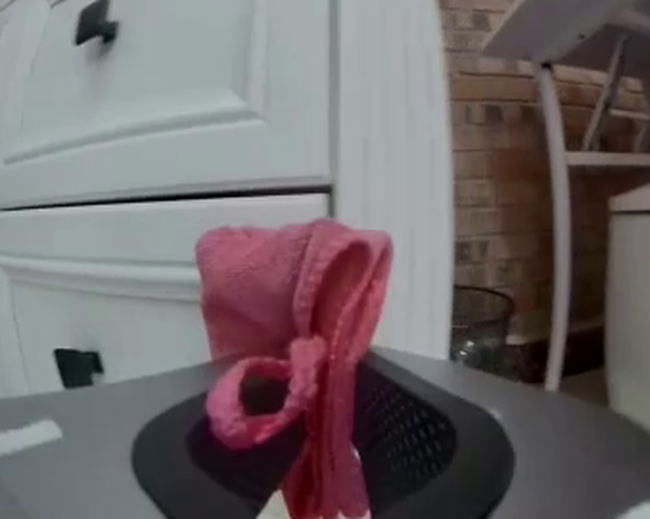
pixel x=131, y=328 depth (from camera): 14.3 cm
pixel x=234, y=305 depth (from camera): 10.4 cm
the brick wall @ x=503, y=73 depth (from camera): 50.5 cm
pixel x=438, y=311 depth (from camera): 12.0 cm
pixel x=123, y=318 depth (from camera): 14.3 cm
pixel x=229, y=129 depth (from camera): 11.9 cm
